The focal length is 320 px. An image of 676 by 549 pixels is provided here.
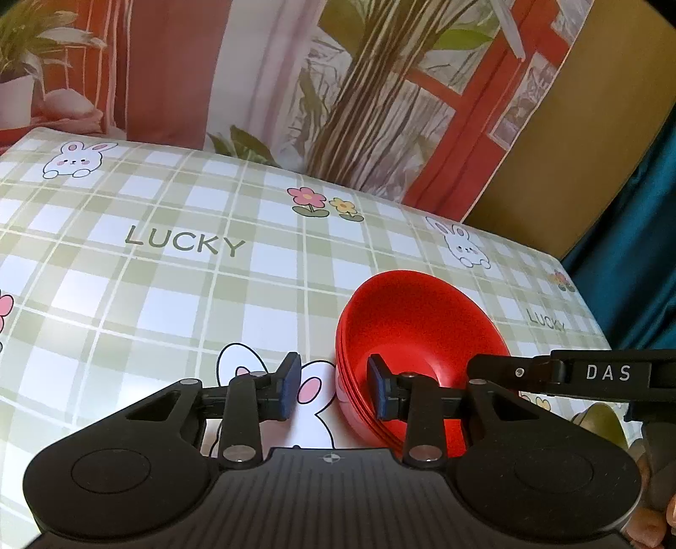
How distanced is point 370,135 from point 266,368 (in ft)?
1.049

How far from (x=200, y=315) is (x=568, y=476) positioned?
20.0cm

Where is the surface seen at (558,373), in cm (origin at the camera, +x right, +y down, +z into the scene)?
(10.0, 3.9, 10.9)

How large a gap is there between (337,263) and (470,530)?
24.2cm

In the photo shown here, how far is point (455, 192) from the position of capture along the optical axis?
0.434 meters

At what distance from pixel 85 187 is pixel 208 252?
15.3 cm

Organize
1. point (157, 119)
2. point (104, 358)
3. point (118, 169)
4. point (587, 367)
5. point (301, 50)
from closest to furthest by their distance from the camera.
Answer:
point (587, 367)
point (104, 358)
point (118, 169)
point (301, 50)
point (157, 119)

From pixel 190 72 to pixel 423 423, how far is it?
392 millimetres

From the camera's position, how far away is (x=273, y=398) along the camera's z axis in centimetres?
9.5

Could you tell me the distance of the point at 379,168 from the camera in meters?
0.411

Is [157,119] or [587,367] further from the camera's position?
[157,119]

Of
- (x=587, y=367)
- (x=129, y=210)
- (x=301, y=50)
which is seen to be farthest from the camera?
(x=301, y=50)

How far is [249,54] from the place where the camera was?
27.2 cm

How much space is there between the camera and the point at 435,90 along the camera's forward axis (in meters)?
0.316

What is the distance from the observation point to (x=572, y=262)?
0.559 m

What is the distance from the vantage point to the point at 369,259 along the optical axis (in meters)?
0.291

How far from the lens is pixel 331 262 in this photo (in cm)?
26.8

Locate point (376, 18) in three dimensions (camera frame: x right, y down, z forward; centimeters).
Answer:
(4.9, -28.3, 24.5)

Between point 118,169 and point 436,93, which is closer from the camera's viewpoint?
point 118,169

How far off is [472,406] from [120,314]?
0.194 m

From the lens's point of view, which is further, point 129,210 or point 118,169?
point 118,169

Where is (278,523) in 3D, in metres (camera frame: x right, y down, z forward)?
(-0.009, 0.039, 0.041)

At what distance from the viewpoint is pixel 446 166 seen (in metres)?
0.401
